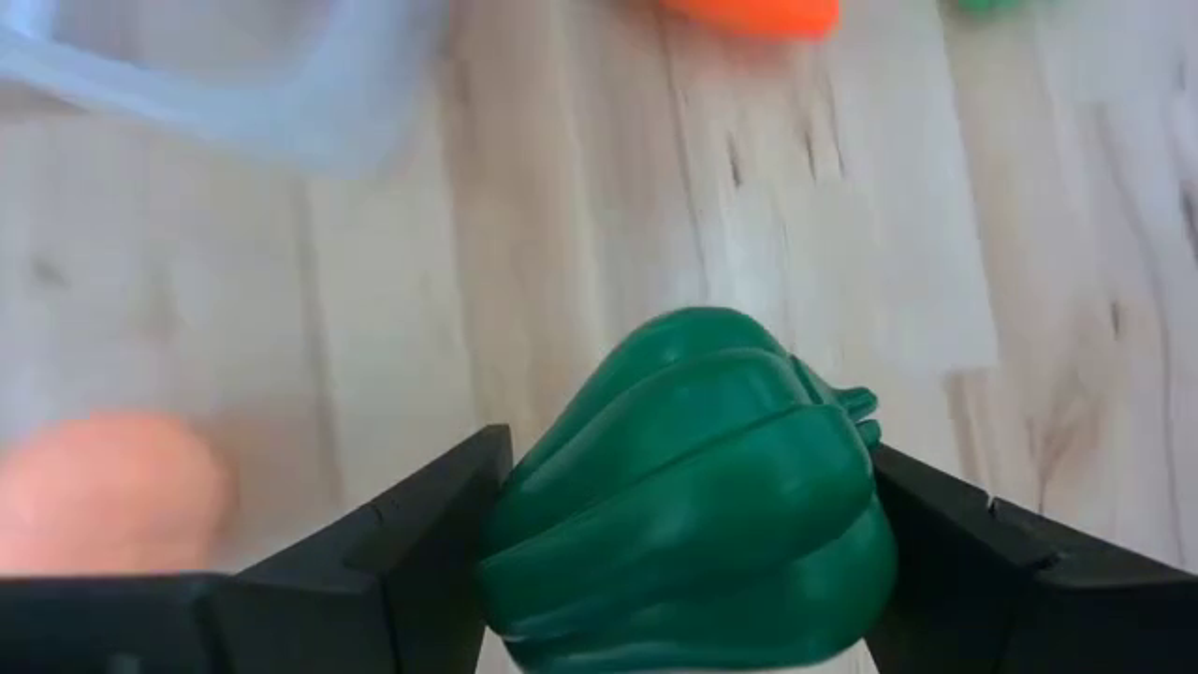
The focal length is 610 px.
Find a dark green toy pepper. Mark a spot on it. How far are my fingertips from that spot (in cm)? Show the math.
Where the fingertips would meet: at (659, 445), depth ≈ 10.9 cm
Dark green toy pepper: at (693, 543), depth ≈ 6.9 cm
Ahead = object depth - fingertip depth = 6.9 - 10.9 = -4.0 cm
Right of the fingertips ≈ 0.0 cm
Down from the fingertips ≈ 0.5 cm
Straight-line distance = √(ahead² + right² + down²) = √((-4.0)² + 0.0² + 0.5²) = 4.0 cm
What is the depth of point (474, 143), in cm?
19.5
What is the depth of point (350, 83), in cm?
19.2
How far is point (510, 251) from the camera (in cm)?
19.4
